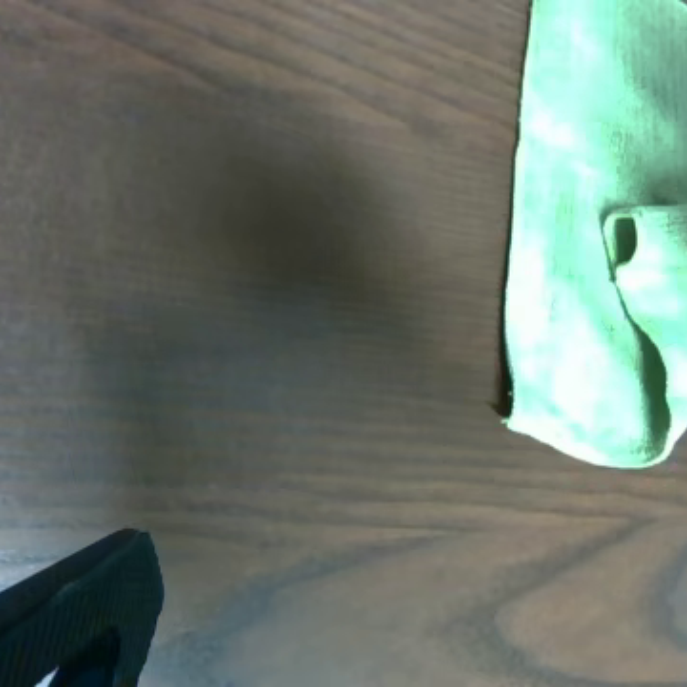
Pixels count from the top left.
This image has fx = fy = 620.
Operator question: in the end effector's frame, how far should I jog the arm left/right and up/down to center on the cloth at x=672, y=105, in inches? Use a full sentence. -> The in-plane displacement from the gripper axis to the cloth at x=672, y=105 amounts to 5.6 in right and 1.5 in up.
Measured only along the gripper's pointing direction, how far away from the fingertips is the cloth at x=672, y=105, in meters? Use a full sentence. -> Along the tool axis, the cloth at x=672, y=105 sits beyond the tool tip by 0.328 m.
